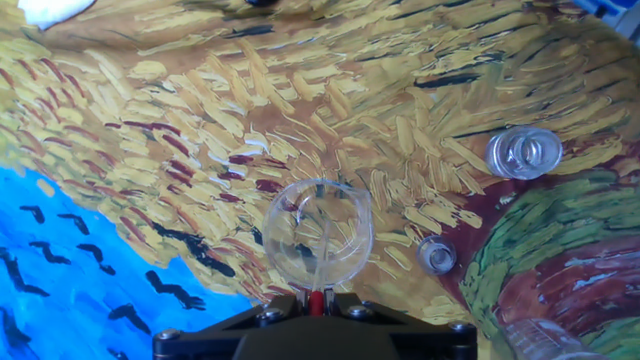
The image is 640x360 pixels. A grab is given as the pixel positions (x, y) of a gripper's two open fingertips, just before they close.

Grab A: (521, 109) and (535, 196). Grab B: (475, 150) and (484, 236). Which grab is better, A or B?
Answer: A

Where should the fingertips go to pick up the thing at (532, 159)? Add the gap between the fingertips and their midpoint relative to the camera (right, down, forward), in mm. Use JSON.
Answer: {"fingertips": [[518, 117], [526, 190]], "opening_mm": 64, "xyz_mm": [173, -19, 395]}

